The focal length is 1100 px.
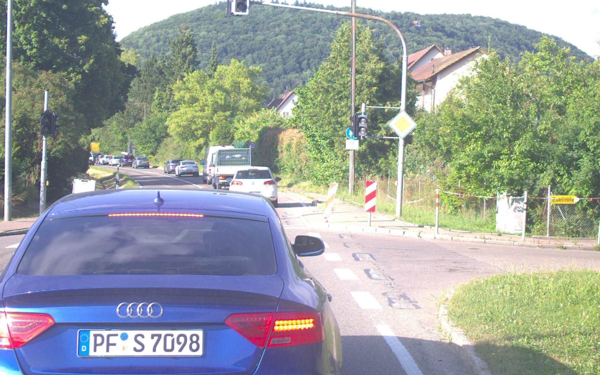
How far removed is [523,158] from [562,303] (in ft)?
53.2

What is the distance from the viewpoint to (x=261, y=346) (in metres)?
4.62

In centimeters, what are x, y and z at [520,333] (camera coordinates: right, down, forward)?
(188, 124, 942)

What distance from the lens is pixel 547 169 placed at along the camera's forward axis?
91.4ft

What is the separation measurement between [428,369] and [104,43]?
212ft

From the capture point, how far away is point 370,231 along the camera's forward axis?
86.4ft

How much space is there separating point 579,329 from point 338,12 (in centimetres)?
2192

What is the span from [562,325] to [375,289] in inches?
158

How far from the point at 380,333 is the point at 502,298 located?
2.24 meters

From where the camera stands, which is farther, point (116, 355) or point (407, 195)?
point (407, 195)

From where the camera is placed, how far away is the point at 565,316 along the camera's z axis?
11.0 metres

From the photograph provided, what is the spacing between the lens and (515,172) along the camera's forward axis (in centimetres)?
2715

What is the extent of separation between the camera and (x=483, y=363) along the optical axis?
331 inches

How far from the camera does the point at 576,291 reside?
12.7 m

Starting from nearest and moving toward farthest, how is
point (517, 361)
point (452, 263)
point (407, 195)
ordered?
1. point (517, 361)
2. point (452, 263)
3. point (407, 195)

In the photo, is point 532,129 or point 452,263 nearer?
point 452,263

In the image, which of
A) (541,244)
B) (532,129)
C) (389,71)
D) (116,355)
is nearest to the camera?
(116,355)

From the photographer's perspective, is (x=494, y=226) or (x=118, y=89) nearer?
(x=494, y=226)

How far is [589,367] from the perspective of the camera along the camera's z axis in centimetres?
830

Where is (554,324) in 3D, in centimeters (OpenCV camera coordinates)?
(237, 127, 1025)

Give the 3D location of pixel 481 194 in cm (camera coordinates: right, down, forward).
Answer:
(488, 19, 2975)

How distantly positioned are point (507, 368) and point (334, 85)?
4627 cm

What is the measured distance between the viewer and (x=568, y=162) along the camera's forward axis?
90.1 feet
